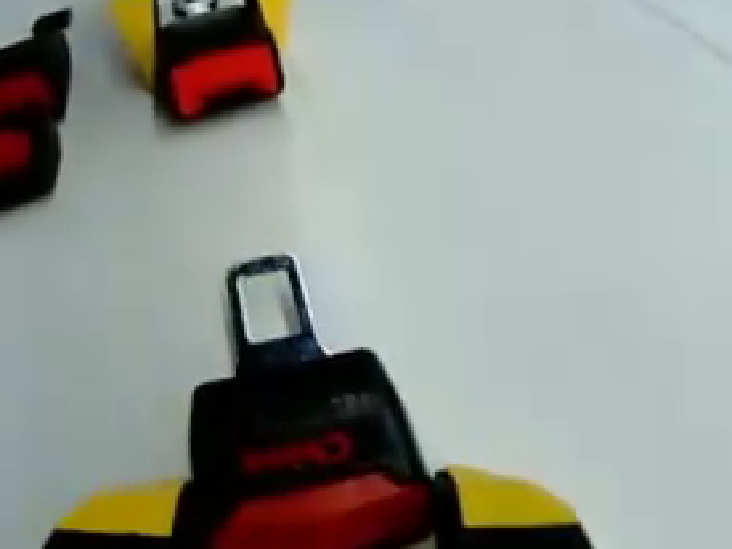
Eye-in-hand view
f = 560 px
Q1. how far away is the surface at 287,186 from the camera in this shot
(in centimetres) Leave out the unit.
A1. 19.7

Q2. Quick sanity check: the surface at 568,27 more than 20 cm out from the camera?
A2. yes

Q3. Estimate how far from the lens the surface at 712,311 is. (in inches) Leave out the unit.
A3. 6.3

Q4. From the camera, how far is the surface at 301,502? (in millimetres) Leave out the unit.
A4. 101

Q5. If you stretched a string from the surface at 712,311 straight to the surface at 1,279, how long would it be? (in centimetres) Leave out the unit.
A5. 24.4

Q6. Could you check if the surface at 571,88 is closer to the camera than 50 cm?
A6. yes

